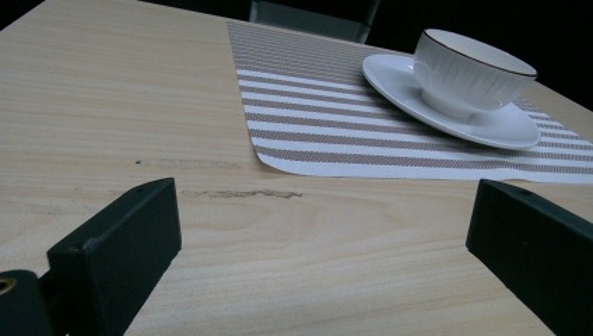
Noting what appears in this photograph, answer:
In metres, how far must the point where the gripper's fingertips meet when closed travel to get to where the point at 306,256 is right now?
0.051

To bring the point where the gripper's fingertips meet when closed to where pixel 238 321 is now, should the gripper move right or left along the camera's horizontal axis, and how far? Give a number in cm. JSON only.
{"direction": "left", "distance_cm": 3.2}

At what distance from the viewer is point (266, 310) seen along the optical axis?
12.5cm

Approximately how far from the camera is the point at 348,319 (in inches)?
5.12

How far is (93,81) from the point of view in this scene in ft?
0.722

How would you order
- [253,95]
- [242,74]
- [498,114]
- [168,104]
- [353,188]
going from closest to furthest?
1. [353,188]
2. [168,104]
3. [253,95]
4. [242,74]
5. [498,114]

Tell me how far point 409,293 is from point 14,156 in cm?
20.9

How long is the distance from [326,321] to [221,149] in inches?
4.76

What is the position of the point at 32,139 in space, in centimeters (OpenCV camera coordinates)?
(-14.4, -1.6, 16.4)

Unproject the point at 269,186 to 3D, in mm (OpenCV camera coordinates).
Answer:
(-16, 11, 181)

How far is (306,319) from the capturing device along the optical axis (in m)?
0.126

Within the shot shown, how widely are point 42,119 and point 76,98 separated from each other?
2.8 centimetres

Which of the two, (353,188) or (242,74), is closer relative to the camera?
(353,188)

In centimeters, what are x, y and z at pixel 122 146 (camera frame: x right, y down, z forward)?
(-10.2, -1.3, 17.7)

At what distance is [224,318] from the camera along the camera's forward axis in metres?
0.118

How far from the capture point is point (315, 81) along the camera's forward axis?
12.58 inches

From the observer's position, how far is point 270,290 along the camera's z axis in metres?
0.132

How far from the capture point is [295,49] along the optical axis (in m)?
0.384

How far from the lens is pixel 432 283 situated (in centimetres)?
15.6

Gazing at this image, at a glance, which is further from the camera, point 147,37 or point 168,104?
point 147,37

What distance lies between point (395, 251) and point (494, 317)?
0.180ft

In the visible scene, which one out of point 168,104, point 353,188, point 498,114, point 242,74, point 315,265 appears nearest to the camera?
point 315,265

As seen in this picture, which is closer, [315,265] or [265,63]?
[315,265]

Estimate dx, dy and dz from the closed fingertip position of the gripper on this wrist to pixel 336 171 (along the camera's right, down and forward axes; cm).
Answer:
(1.8, -0.5, 9.6)

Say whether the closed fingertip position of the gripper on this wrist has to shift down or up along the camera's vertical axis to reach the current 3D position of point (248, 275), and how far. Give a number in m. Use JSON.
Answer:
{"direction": "down", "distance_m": 0.040}

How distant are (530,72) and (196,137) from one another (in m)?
0.319

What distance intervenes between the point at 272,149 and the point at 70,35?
0.219m
